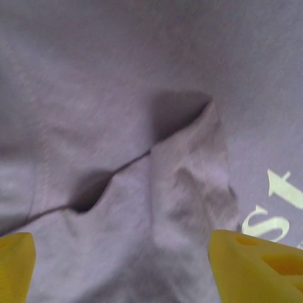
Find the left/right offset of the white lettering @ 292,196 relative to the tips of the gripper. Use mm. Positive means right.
+102
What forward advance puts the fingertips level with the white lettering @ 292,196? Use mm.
49
